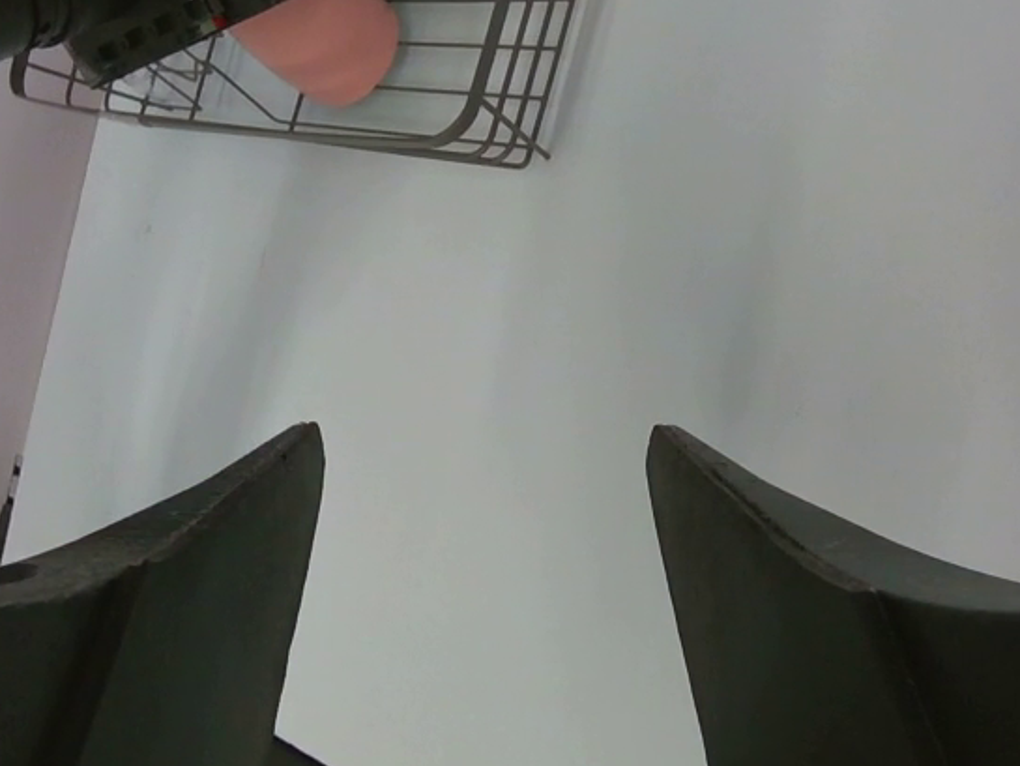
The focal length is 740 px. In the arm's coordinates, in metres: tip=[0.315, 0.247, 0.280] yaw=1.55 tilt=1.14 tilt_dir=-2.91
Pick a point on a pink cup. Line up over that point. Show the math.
Pink cup: pixel (328, 42)
Going straight down, the gripper lands at: (736, 470)
Error right in the picture ≈ -0.202 m
Error up in the picture ≈ 0.258 m
Picture right, in the arm's axes = (cos(yaw), sin(yaw)) = (cos(1.55), sin(1.55)) = (0.021, 1.000)
Picture up, in the arm's axes = (-sin(yaw), cos(yaw)) = (-1.000, 0.021)
Move = error right · picture right + error up · picture up = -0.202 · (0.021, 1.000) + 0.258 · (-1.000, 0.021) = (-0.262, -0.197) m
New position = tip + move = (0.315, 0.247) + (-0.262, -0.197) = (0.053, 0.050) m
Distance to move = √((-0.262)² + (-0.197)²) = 0.328 m
Lined up before the move (within 0.02 m)? 0.328 ≥ 0.02, so no
